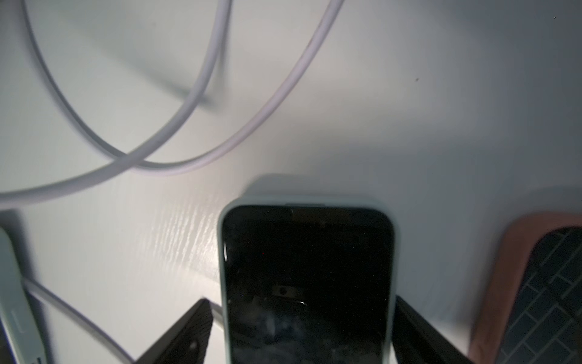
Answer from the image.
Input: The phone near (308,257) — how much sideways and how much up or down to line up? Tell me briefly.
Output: Move the gripper 0.6 centimeters to the right and 2.5 centimeters up.
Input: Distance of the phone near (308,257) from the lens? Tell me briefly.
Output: 8.6 centimeters.
